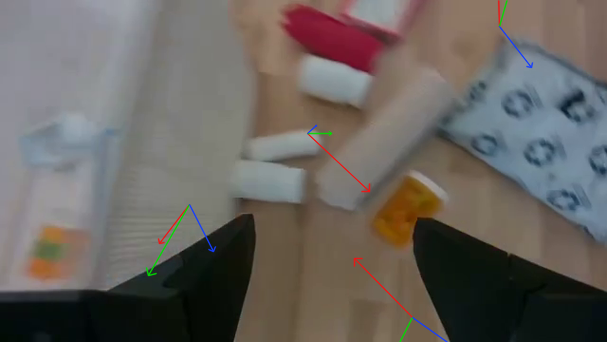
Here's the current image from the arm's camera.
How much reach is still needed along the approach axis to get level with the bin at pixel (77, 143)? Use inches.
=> Around 9in to go.
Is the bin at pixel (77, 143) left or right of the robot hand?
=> Should be left.
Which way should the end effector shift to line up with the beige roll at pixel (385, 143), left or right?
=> For the beige roll at pixel (385, 143), it's right.
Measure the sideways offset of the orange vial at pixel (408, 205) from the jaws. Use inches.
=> It comes to 4in to the right.
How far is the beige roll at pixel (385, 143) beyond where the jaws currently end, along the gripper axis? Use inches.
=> 7in along the approach axis.
